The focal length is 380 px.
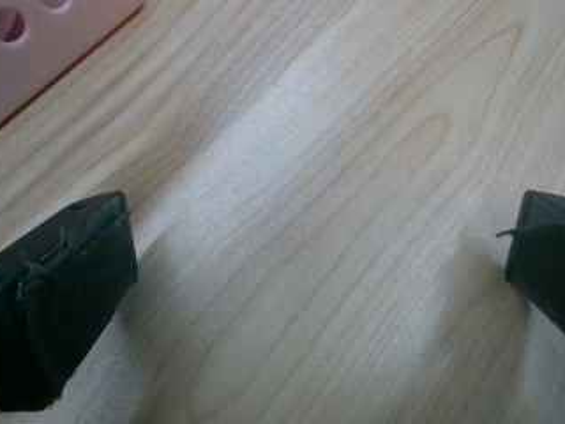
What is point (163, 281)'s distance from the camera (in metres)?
0.095

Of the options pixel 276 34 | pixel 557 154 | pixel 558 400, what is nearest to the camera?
pixel 558 400

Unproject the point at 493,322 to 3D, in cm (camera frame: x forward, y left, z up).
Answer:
(8.9, -5.0, -2.6)

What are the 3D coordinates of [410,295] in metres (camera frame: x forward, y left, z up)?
(0.092, -0.031, -0.020)

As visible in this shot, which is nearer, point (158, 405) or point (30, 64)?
point (158, 405)

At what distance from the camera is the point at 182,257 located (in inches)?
3.84

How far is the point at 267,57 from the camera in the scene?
0.409ft

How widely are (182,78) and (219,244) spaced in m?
0.058

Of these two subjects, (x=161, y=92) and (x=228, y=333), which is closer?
(x=228, y=333)

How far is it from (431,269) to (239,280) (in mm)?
48

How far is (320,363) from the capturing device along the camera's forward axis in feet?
0.284

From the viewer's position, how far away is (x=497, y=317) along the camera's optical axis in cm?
9.0

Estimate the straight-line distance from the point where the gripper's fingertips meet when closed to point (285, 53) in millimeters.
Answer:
57

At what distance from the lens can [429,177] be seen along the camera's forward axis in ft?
0.346

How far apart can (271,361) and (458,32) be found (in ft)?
0.395

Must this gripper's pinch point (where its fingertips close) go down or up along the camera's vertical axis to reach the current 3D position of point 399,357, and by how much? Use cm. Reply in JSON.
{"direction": "down", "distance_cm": 3.1}

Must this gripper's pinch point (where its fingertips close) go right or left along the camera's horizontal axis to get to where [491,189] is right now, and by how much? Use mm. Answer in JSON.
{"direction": "right", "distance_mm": 45}

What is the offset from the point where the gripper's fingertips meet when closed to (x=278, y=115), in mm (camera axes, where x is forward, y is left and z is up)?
(4, 14, 31)

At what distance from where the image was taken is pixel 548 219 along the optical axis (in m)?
0.074

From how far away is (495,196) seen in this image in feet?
0.337

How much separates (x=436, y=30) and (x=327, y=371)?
11.5cm

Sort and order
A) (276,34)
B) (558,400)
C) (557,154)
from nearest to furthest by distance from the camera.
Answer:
(558,400) → (557,154) → (276,34)

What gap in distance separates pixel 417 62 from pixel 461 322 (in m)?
0.082

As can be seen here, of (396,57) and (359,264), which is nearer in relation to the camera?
(359,264)

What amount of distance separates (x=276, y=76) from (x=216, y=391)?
0.091 meters

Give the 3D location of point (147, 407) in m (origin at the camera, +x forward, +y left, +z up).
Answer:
(0.085, 0.030, -0.043)

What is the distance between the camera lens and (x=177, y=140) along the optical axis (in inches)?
4.41
